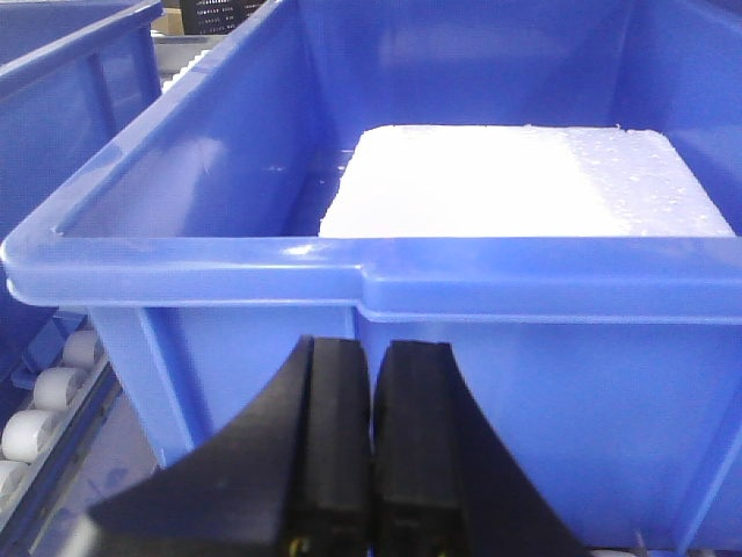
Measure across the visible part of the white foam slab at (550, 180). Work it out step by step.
Actual size ≈ 24.3 cm
Edges: (340, 182), (697, 180)
Apparent size = √((697 - 340)² + (182 - 180)²) = 357 px
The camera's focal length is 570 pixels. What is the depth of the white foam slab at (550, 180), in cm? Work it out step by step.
Depth = focal length × actual size / apparent size = 570 × 24.3 / 357 = 38.8 cm
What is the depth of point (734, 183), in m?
0.367
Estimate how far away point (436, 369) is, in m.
0.105
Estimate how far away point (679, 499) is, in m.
0.233
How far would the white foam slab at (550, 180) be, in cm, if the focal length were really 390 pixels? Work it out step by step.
Depth = focal length × actual size / apparent size = 390 × 24.3 / 357 = 26.5 cm
